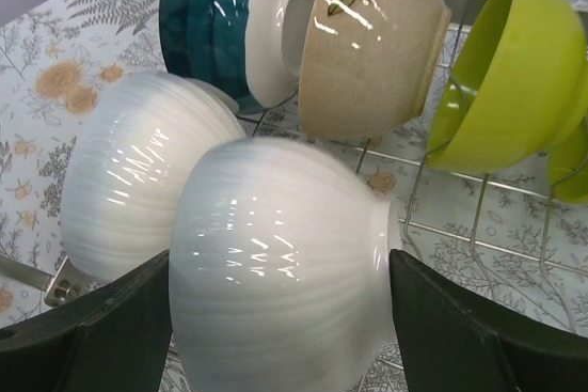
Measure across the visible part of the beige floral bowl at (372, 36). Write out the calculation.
Physical size ≈ 7.0 cm
Opposite edges: (306, 35), (436, 63)
Size in pixels = √((436 - 306)² + (63 - 35)²) = 133 px
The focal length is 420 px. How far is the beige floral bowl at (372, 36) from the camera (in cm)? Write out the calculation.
Distance from the camera = focal length × physical size / size in pixels = 420 × 7.0 / 133 = 22.1 cm
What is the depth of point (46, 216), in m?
0.342
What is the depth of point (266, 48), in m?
0.233
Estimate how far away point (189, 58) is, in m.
0.236
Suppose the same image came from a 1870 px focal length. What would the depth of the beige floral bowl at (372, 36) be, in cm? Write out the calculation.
Distance from the camera = focal length × physical size / size in pixels = 1870 × 7.0 / 133 = 98.4 cm
